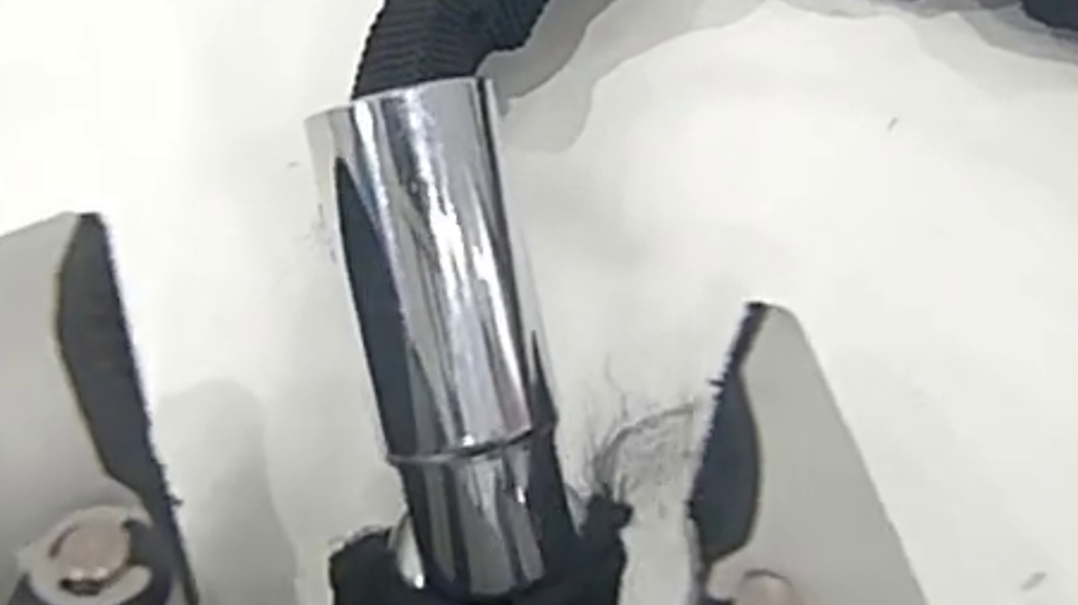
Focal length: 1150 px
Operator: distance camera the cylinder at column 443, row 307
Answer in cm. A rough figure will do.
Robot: 11 centimeters.
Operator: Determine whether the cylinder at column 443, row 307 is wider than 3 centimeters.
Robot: No.
